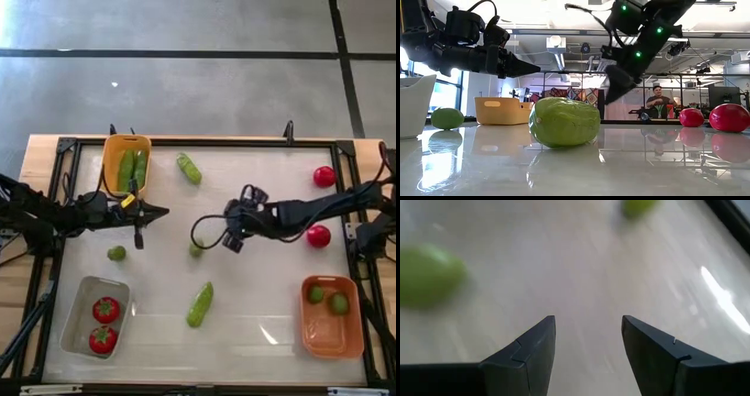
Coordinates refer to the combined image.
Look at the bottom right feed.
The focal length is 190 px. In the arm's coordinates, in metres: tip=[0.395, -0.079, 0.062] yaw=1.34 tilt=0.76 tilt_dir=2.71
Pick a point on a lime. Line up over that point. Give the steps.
Lime: pixel (419, 276)
Where the gripper would land: (570, 339)
Error right in the image ≈ -0.113 m
Error up in the image ≈ 0.033 m
Image right, in the arm's axes = (cos(yaw), sin(yaw)) = (cos(1.34), sin(1.34)) = (0.229, 0.973)
Image up, in the arm's axes = (-sin(yaw), cos(yaw)) = (-0.973, 0.229)
Move = error right × image right + error up × image up = -0.113 × (0.229, 0.973) + 0.033 × (-0.973, 0.229) = (-0.058, -0.102) m
Goal = tip + move = (0.395, -0.079) + (-0.058, -0.102) = (0.337, -0.181) m
Distance to move = √((-0.058)² + (-0.102)²) = 0.117 m
Already lined up (within 0.02 m)? 0.117 ≥ 0.02, so no
